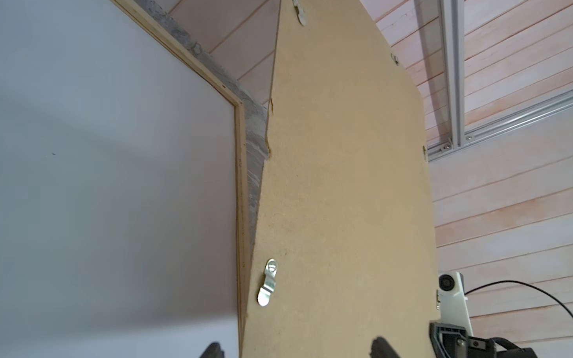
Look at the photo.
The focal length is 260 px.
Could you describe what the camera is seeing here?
A large tan board with small metal clips along its edges leans beside a pale surface bordered by a thin wooden frame. Behind it are whitish-pink wooden planks and metal rails, and a white and black device with a black cable sits at the lower right. Two dark tips poke in at the bottom edge of the view.
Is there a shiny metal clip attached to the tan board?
Yes, there is.
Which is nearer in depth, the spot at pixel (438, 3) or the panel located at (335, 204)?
The panel located at (335, 204) is the nearer one.
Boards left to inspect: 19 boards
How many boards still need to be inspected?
There are 19 boards left to inspect.
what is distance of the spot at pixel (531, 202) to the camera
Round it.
Estimated at 67 cm.
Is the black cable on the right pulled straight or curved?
Curved
